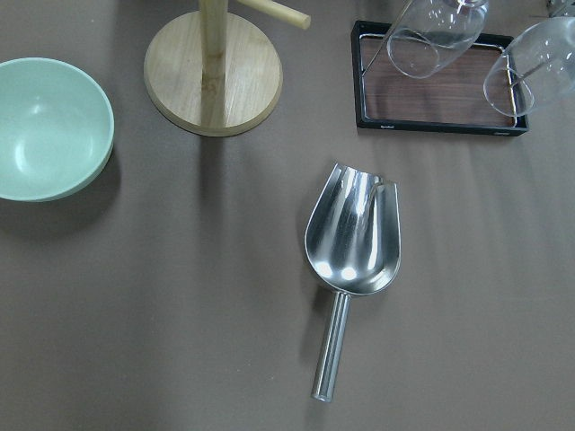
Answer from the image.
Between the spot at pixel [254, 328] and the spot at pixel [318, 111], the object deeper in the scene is the spot at pixel [318, 111].
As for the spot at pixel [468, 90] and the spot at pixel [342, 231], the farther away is the spot at pixel [468, 90].
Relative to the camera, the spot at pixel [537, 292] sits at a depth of 46.4 centimeters.
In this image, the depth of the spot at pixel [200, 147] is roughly 43.9 centimeters.
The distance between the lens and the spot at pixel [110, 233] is 40.2 centimeters.
